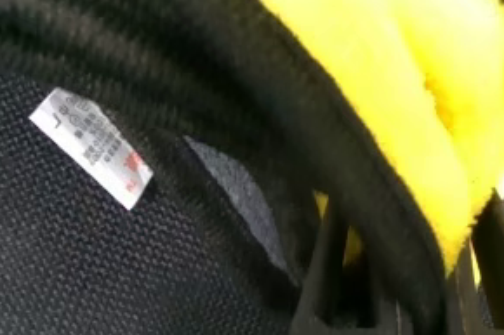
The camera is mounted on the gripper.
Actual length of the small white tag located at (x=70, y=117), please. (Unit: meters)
0.023 m
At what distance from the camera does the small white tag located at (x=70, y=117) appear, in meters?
0.104 m
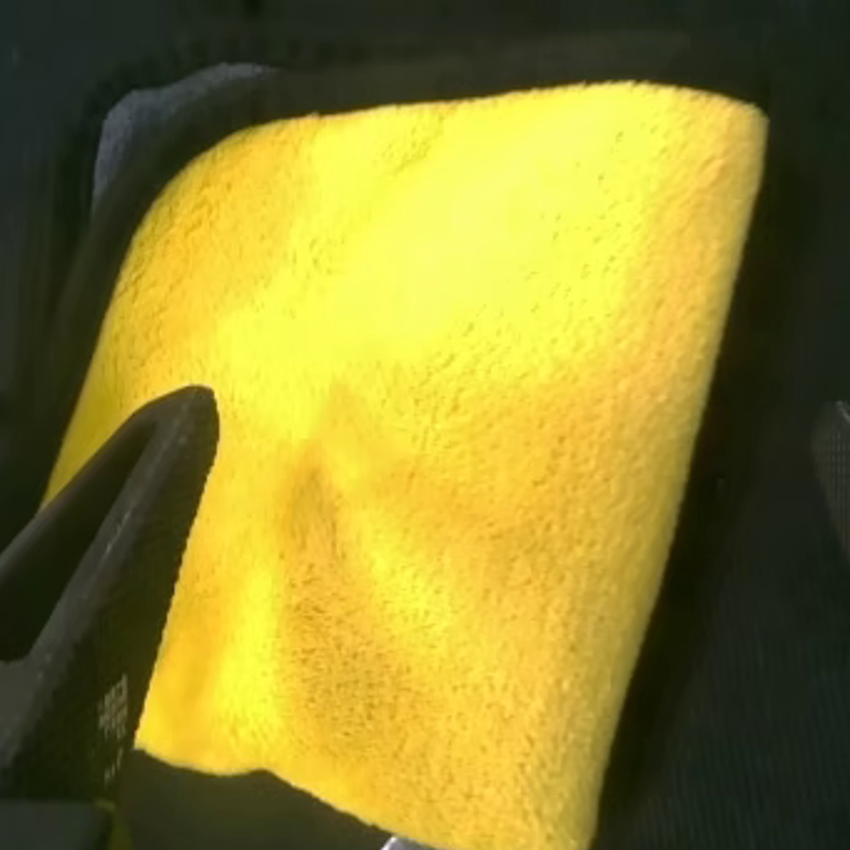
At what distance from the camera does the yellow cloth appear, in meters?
0.135 m
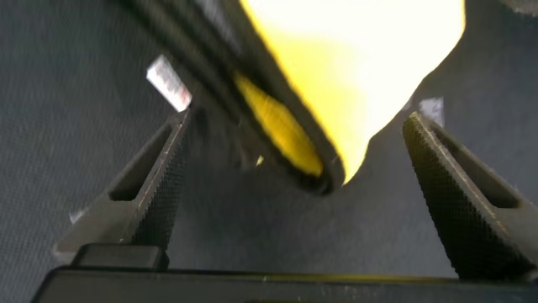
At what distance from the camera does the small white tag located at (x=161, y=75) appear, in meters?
0.127 m
